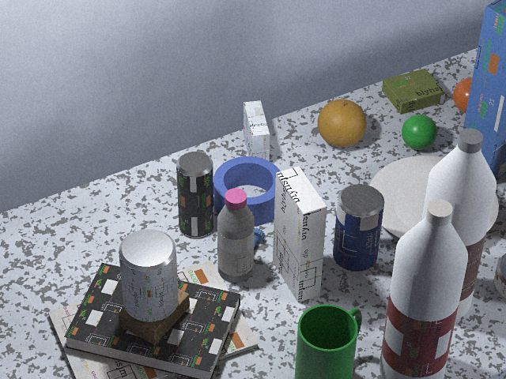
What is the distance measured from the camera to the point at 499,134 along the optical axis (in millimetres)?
1799

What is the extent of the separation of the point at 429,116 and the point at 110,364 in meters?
0.72

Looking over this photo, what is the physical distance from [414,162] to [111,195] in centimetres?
48.1

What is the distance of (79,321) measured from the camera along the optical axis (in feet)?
5.31

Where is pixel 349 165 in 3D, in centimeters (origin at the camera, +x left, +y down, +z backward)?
(-15.4, -3.9, -190.0)

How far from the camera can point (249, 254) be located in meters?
1.69

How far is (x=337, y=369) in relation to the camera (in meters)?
1.52

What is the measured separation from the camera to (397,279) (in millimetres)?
1459

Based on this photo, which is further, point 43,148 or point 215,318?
point 43,148

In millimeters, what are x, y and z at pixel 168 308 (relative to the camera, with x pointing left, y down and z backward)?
(113, 158, -1574)

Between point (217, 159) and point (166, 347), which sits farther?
point (217, 159)

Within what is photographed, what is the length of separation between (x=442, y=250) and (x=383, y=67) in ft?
3.63

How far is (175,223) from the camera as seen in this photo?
1.80m

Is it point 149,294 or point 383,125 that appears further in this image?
point 383,125

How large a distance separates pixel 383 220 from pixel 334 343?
26.5cm

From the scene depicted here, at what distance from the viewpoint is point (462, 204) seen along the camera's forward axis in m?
1.51

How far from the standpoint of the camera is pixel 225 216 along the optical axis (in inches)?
64.67

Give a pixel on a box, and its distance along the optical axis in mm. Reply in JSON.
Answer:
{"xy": [299, 233], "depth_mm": 1604}
